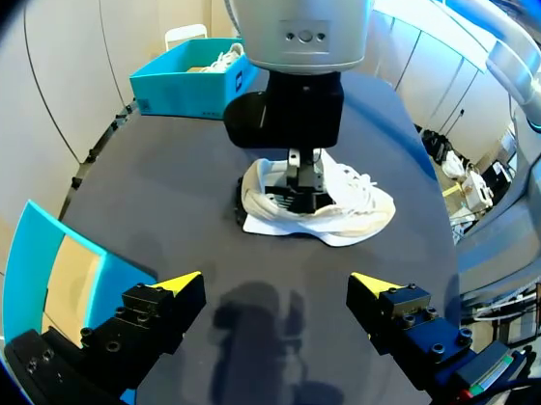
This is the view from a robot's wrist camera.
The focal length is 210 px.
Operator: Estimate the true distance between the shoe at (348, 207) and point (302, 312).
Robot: About 17.5 cm.
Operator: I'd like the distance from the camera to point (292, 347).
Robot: Close to 25.0 cm.
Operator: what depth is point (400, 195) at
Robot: 41.9 cm or so.
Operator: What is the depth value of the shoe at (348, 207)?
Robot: 27.8 cm from the camera.
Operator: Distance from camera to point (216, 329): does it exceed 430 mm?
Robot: Nope.
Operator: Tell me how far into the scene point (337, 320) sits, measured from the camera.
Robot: I'd estimate 27.5 cm.
